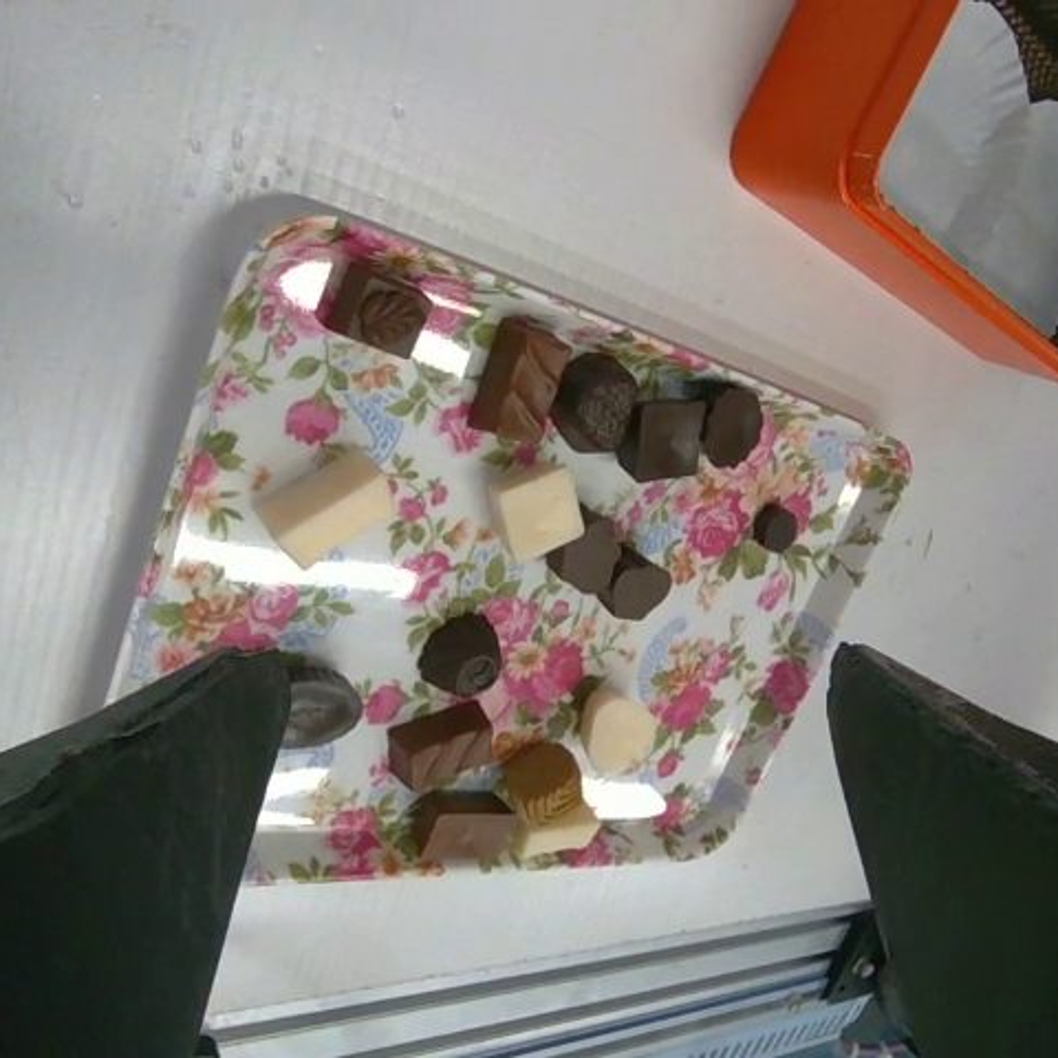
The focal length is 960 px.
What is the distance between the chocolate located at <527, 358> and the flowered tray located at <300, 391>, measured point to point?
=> Roughly 0.068 m.
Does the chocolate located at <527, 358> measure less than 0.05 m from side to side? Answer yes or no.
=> Yes.
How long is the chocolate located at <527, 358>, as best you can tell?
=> Roughly 0.035 m.
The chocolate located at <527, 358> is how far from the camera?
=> Roughly 0.291 m.
